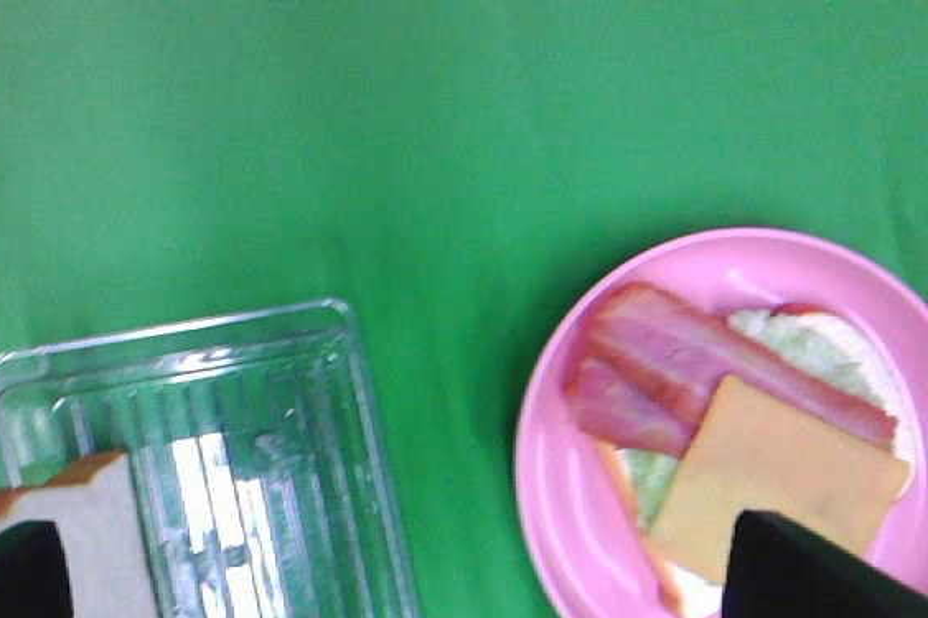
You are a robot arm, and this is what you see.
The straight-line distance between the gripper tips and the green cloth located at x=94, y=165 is 0.276 m.
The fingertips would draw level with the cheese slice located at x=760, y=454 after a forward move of 0.199 m.
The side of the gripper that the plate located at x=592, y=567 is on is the right.
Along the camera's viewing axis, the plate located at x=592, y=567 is 0.352 m out.
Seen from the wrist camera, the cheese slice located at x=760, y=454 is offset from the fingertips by 0.153 m to the right.
